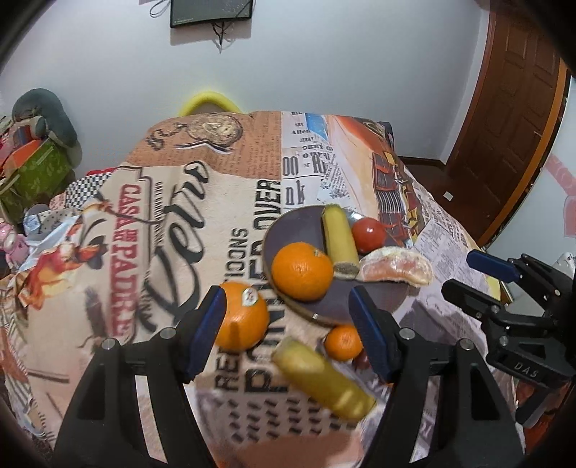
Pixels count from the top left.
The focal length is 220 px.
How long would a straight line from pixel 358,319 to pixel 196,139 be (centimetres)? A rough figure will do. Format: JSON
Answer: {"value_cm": 43}
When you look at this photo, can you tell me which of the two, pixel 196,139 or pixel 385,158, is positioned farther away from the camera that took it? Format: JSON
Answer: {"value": "pixel 385,158"}
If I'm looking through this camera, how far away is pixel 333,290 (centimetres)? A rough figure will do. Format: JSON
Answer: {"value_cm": 25}
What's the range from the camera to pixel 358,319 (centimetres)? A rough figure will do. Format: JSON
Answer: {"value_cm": 9}
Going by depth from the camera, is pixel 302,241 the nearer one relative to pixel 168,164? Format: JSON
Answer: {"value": true}
